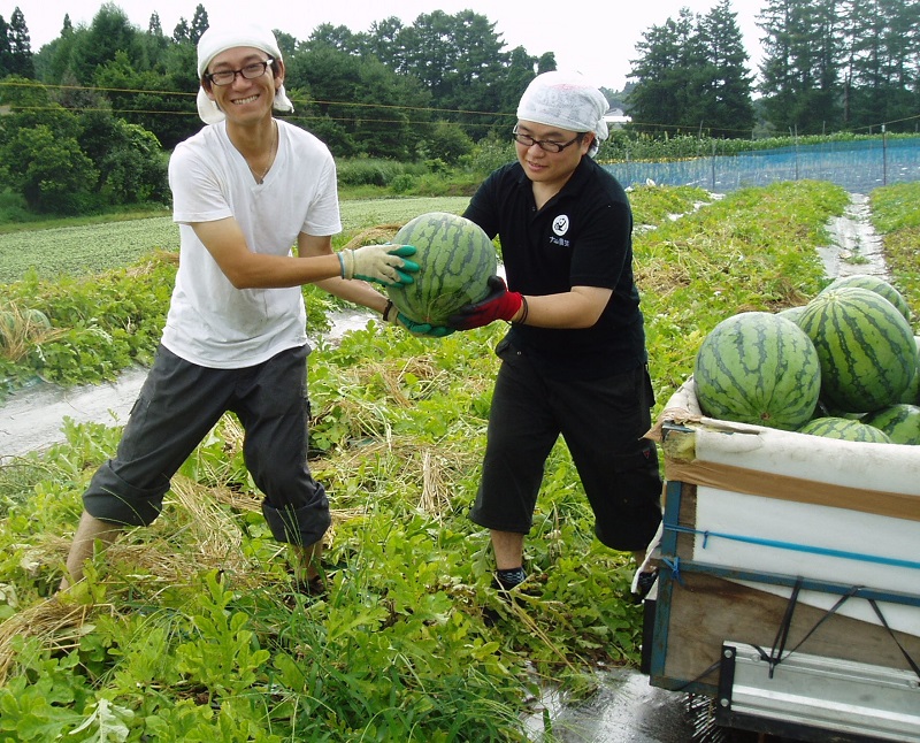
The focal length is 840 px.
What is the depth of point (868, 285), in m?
2.770
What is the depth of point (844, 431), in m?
2.137
